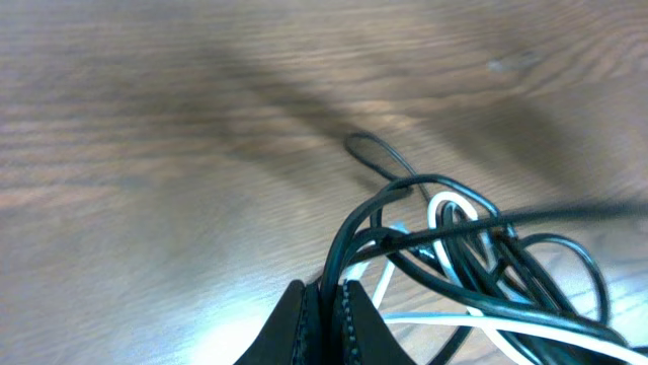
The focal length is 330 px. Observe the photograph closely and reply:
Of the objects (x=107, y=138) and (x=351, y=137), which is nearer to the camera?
(x=107, y=138)

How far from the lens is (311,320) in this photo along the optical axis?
0.079 meters

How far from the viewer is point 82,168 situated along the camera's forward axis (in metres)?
0.239

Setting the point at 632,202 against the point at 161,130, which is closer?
the point at 161,130

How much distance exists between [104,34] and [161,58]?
0.044 m

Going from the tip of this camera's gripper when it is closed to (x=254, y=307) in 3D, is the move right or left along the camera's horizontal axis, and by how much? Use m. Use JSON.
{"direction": "left", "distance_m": 0.056}

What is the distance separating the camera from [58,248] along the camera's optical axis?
227 mm

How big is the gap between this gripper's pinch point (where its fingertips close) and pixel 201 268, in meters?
0.188

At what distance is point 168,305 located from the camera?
0.797 ft

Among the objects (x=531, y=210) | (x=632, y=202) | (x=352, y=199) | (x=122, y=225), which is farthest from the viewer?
(x=632, y=202)

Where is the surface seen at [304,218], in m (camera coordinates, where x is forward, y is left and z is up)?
(0.284, 0.019, -0.031)

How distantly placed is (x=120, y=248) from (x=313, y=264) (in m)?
0.147

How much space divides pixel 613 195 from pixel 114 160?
1.778 ft

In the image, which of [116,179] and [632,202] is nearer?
[116,179]

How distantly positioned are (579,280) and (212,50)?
1.488 ft

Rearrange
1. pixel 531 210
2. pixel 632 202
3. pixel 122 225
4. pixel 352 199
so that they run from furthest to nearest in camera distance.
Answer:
pixel 632 202 > pixel 531 210 > pixel 352 199 > pixel 122 225

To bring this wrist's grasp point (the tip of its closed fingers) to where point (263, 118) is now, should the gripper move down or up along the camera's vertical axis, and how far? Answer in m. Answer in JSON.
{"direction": "up", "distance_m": 0.090}

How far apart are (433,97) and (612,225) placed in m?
0.280

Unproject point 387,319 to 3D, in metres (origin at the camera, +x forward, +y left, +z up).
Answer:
(0.291, -0.054, -0.121)

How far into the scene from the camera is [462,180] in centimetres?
34.0

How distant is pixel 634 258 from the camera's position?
1.313 feet

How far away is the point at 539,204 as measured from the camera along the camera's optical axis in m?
0.367

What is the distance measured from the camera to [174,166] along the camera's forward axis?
25.8cm

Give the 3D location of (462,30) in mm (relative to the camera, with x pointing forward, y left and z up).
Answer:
(371, -154, 172)

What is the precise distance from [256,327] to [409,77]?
0.276 m

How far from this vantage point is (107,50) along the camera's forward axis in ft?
0.841

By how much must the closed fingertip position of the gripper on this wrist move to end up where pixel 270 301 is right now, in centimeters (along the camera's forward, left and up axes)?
(17.0, 4.4, -6.2)
